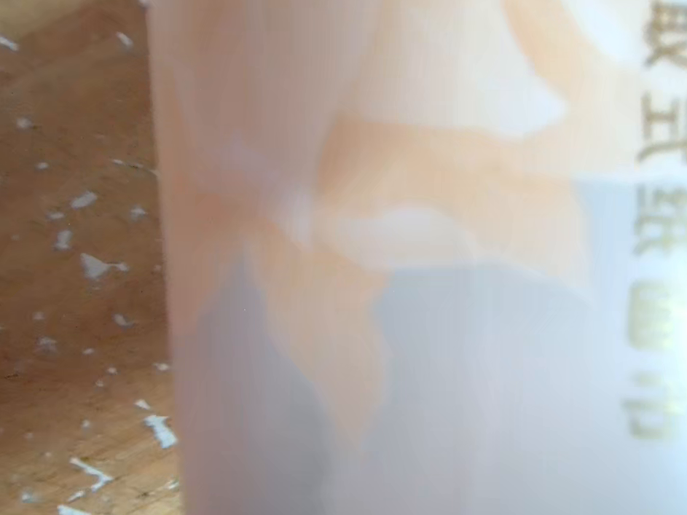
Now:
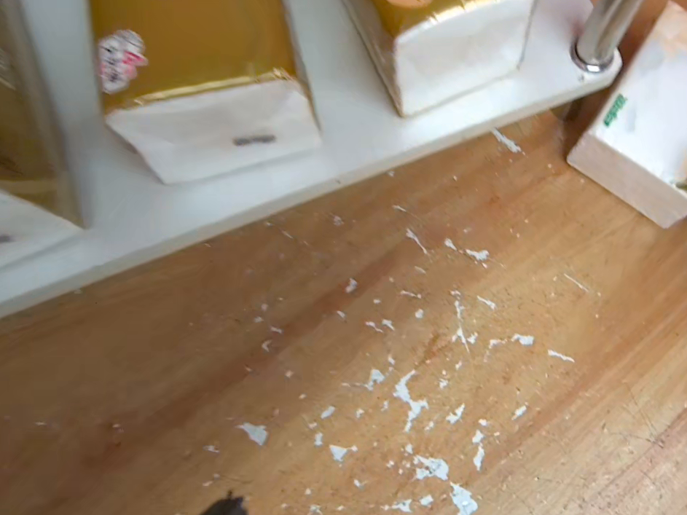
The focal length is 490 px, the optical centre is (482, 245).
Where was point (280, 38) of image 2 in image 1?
out of view
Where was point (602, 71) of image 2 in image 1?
out of view
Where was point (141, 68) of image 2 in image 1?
out of view
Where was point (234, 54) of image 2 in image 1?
out of view
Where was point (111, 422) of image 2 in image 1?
out of view
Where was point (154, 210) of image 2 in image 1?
out of view
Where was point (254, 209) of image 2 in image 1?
out of view
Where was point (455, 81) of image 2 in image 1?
out of view
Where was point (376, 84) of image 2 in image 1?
out of view
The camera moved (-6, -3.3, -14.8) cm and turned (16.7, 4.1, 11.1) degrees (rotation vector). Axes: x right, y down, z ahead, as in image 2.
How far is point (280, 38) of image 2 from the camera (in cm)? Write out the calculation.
In image 1: out of view, so can't triangulate
Estimated depth ≈ 22.6 cm
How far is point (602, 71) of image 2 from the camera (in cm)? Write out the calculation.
In image 1: out of view, so can't triangulate
Estimated depth ≈ 33.5 cm
